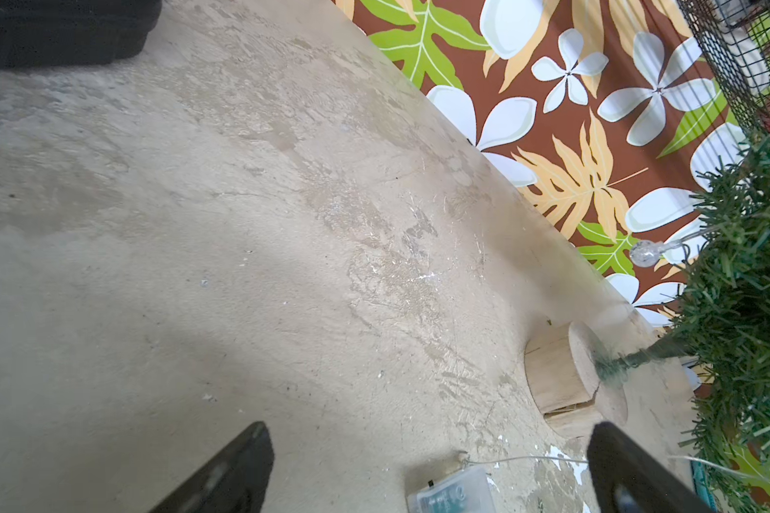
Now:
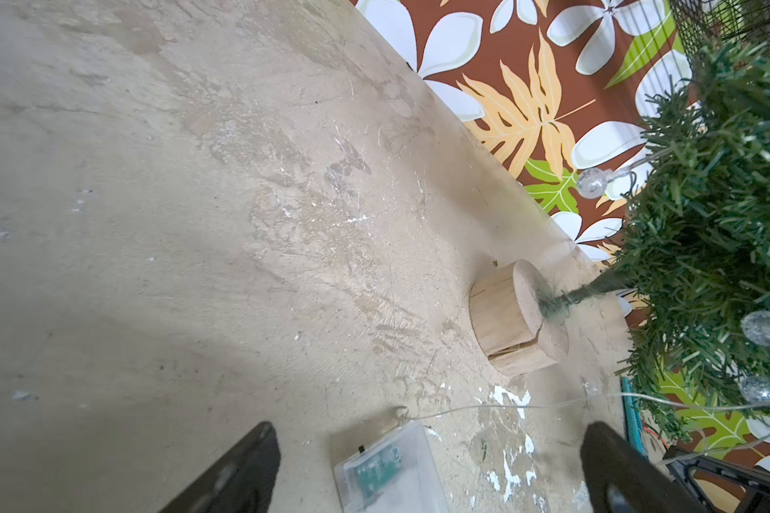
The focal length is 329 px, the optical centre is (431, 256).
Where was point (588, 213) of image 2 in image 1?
[645, 276]
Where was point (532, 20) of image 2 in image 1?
[583, 101]
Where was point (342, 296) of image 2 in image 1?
[414, 343]
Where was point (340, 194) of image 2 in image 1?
[414, 254]
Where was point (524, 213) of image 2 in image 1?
[578, 273]
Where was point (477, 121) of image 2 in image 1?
[529, 187]
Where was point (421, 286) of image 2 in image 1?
[480, 339]
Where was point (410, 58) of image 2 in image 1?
[470, 135]
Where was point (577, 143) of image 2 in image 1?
[630, 207]
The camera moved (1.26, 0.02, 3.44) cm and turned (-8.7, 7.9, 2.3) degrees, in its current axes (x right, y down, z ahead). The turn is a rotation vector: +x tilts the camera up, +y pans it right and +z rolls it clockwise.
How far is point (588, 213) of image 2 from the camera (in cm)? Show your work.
Same point in image 1: (645, 276)
Lens distortion: small
Without the rotation = (645, 276) rotated by (8.7, -7.9, -2.3) degrees = (586, 219)
Parallax in y = 219 - 213 = 6 px, too small to triangulate
Estimated depth ≈ 70.5 cm
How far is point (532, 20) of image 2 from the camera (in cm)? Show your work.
Same point in image 1: (583, 101)
Lens distortion: small, but non-square pixels can throw off triangulation
Estimated depth ≈ 43.6 cm
